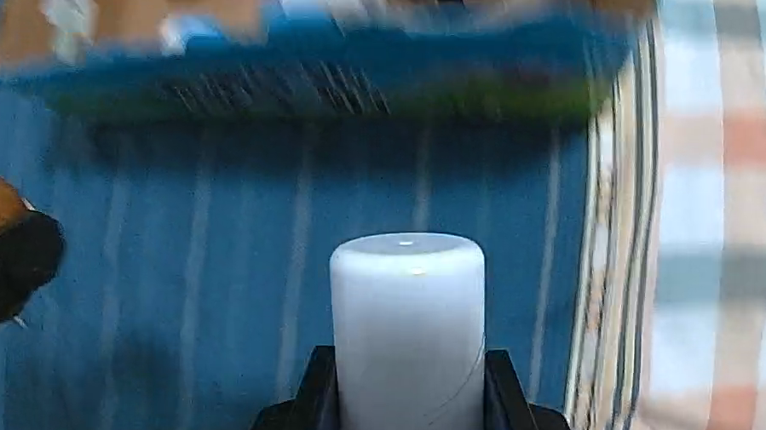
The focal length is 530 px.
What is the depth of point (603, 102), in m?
0.240
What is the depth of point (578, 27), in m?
0.172
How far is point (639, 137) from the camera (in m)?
0.244
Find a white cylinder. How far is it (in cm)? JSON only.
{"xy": [406, 295], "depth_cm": 9.7}
